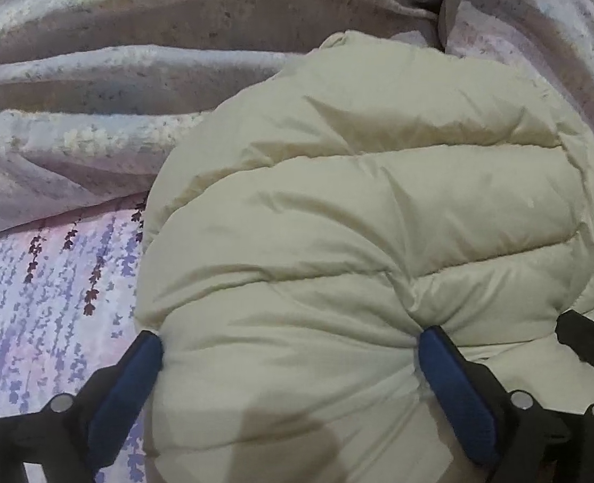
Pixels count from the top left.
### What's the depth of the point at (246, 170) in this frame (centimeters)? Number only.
11

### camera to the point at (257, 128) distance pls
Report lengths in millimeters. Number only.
111

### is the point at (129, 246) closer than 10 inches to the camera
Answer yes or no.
Yes

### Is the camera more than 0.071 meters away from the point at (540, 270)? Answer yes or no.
Yes

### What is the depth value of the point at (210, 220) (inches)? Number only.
4

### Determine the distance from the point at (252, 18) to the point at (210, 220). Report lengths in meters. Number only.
0.15

